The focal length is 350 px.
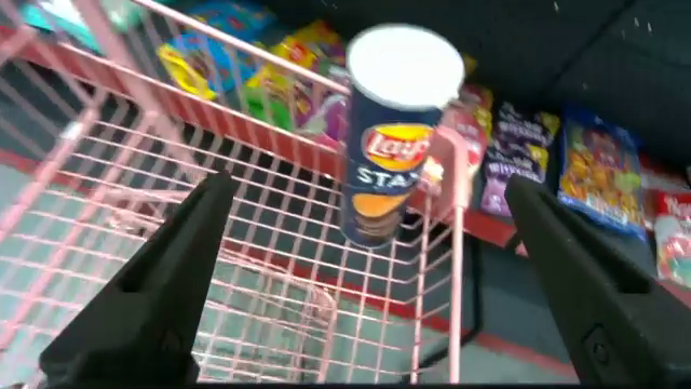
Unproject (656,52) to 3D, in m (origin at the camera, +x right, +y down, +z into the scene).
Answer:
(0.491, -0.240, 0.567)

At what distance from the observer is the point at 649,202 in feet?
2.019

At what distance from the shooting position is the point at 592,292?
8.3cm

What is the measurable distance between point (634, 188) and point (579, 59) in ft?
0.786

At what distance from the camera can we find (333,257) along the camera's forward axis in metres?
0.921

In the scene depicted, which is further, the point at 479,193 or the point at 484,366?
the point at 484,366

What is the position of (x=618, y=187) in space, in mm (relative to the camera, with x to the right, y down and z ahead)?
(453, -25, 596)

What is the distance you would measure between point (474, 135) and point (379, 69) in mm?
406

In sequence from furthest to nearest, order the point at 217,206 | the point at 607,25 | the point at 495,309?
the point at 495,309, the point at 607,25, the point at 217,206

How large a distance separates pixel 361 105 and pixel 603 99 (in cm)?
65.0

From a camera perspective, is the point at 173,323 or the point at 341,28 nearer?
the point at 173,323

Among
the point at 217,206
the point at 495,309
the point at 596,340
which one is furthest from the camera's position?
the point at 495,309

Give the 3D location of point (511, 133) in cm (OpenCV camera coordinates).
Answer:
(28.9, -12.2, 62.9)

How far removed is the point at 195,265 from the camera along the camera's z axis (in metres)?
0.097

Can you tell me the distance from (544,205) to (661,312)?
42 mm

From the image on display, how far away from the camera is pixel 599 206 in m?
0.566

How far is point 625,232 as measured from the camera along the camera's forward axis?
1.879 ft

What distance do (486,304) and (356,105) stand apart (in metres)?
0.853

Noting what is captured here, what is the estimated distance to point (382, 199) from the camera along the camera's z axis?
0.282m

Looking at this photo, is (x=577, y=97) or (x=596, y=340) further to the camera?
(x=577, y=97)

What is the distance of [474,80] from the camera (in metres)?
0.686

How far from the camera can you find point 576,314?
8.9 centimetres

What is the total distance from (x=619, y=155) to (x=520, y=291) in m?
0.461
